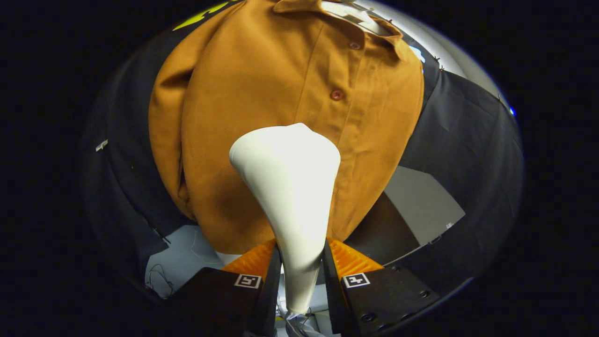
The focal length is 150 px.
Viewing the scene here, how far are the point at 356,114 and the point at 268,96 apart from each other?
0.116 meters

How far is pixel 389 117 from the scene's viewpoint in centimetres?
19.9

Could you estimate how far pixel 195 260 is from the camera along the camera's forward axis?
650mm

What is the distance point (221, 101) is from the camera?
5.03 inches

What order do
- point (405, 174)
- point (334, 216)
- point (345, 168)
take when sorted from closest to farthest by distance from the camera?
point (345, 168), point (334, 216), point (405, 174)

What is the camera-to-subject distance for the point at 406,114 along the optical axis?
200mm

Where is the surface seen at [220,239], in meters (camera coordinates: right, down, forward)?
(-0.158, 0.143, 0.238)

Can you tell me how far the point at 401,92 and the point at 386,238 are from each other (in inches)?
12.40

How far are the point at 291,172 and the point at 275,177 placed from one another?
1.2cm

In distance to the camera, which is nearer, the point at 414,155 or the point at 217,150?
the point at 217,150

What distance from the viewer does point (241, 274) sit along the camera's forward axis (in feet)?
0.232

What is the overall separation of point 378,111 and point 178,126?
10.77 inches

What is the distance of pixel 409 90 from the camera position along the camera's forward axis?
0.176 m

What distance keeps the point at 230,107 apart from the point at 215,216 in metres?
0.182

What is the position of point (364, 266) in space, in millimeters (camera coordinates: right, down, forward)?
(41, 70, 78)

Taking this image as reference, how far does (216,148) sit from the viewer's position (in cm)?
15.5

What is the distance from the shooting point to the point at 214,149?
0.155 m

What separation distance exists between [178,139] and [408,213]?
41.5 centimetres

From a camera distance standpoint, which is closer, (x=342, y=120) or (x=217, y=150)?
(x=217, y=150)

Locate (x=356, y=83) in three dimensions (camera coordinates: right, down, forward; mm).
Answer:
(69, -134, 154)

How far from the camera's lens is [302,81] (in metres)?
0.142

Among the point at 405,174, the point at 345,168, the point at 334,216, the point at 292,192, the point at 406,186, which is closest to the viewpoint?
the point at 292,192

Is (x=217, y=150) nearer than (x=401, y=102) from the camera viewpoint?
Yes
